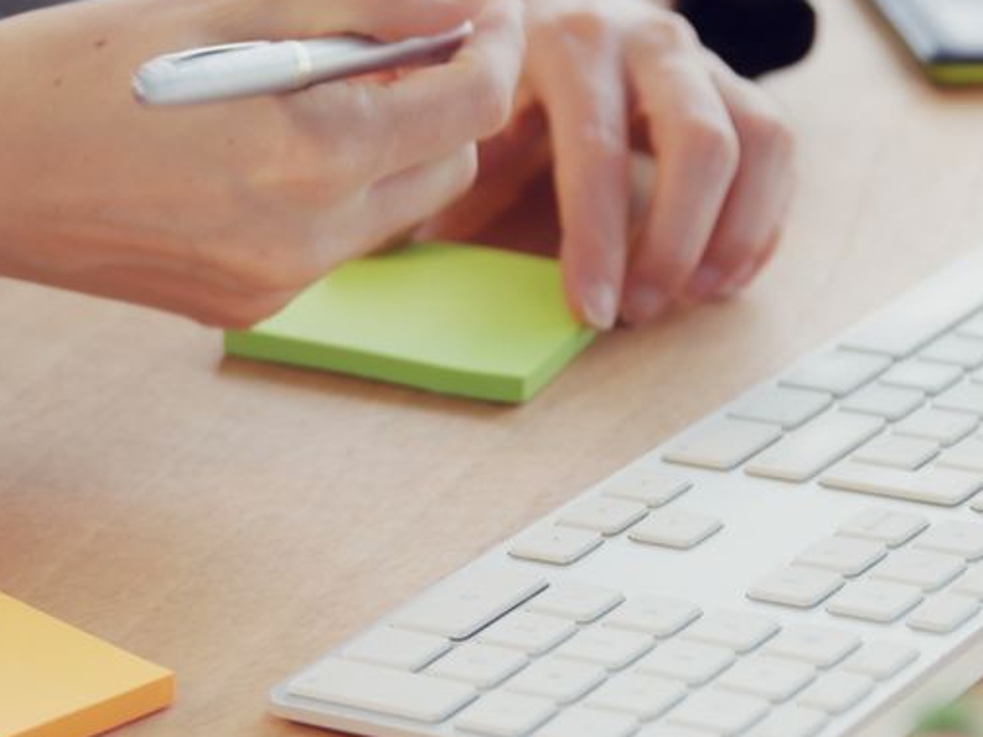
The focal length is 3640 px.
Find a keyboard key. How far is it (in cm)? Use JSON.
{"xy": [382, 691], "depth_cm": 75.3}
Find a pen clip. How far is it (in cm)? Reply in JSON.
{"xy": [216, 49], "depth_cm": 84.0}
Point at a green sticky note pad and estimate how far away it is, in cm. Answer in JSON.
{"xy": [431, 324], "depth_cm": 95.5}
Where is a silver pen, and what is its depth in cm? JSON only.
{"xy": [278, 64], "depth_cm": 84.7}
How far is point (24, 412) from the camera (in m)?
0.93
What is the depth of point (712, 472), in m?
0.85
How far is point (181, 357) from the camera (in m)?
0.96
